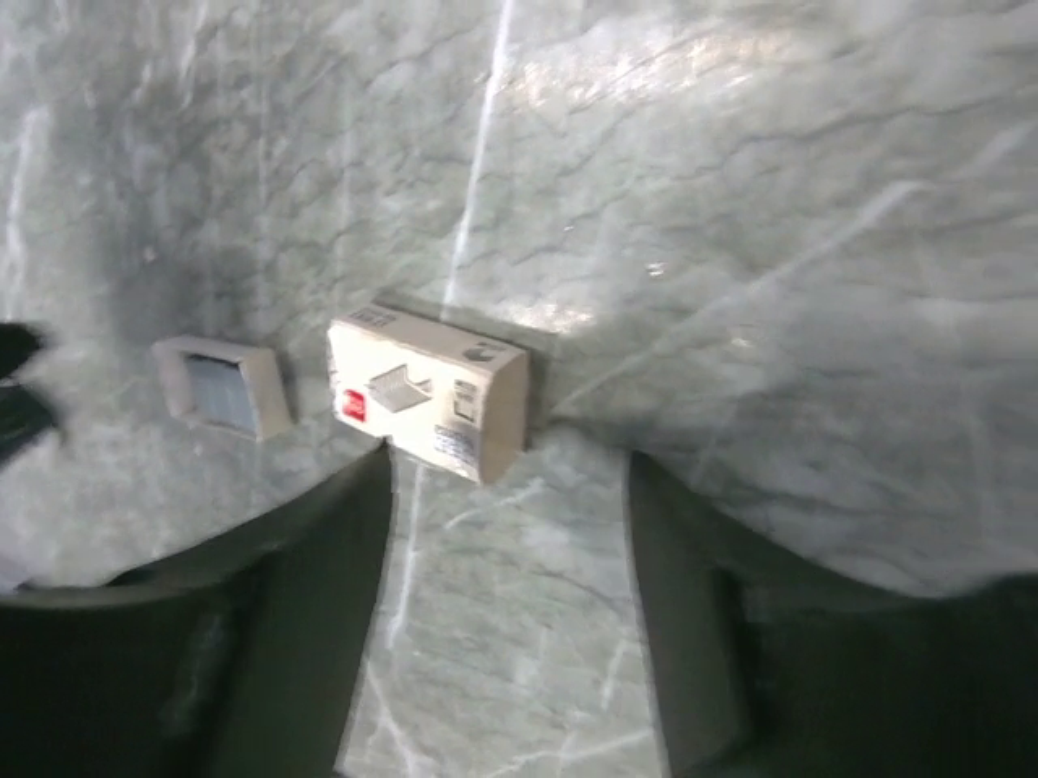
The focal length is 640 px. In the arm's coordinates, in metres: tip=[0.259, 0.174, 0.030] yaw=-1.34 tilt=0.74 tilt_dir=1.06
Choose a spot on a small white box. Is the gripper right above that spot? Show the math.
Small white box: pixel (433, 388)
Spot straight below the gripper: (549, 435)
Offset right in the picture ~ -0.023 m
Offset up in the picture ~ 0.014 m
Picture right, in the arm's axes = (cos(yaw), sin(yaw)) = (cos(-1.34), sin(-1.34)) = (0.229, -0.973)
Picture up, in the arm's axes = (-sin(yaw), cos(yaw)) = (0.973, 0.229)
Move = offset right * picture right + offset up * picture up = -0.023 * (0.229, -0.973) + 0.014 * (0.973, 0.229) = (0.008, 0.026) m
Target = tip + move = (0.259, 0.174) + (0.008, 0.026) = (0.267, 0.200) m
Length of the move = sqrt(0.008**2 + 0.026**2) = 0.027 m
Lined up (within 0.02 m)? 0.027 >= 0.02, so no
